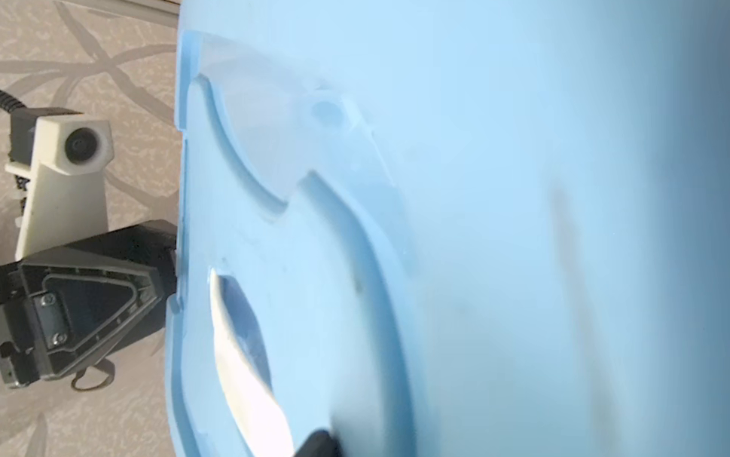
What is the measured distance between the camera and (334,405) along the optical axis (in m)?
0.10

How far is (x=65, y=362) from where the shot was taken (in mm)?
336

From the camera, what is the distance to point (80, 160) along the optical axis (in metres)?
0.35

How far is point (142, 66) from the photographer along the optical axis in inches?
34.12

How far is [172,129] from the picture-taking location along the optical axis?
90.1 centimetres

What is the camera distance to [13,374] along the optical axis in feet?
1.14

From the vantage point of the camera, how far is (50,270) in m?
0.33

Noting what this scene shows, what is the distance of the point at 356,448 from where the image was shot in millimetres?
92
